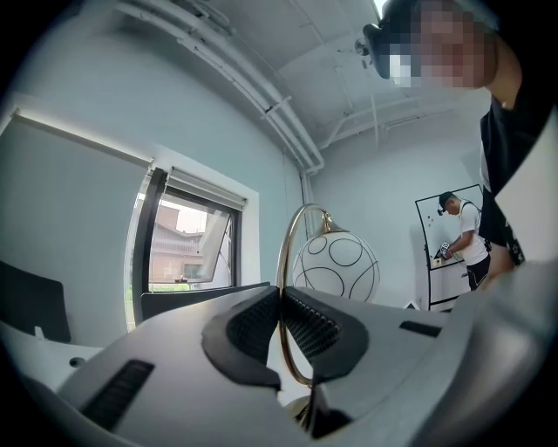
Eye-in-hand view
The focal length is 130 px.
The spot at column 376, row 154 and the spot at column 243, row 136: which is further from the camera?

The spot at column 376, row 154.

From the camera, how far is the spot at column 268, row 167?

1.56 meters.

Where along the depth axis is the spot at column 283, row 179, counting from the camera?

1.81 meters.

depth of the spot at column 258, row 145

1.48 meters.

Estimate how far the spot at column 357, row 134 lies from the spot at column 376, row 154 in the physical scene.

0.62 meters.

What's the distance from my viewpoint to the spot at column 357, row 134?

2.10 meters.

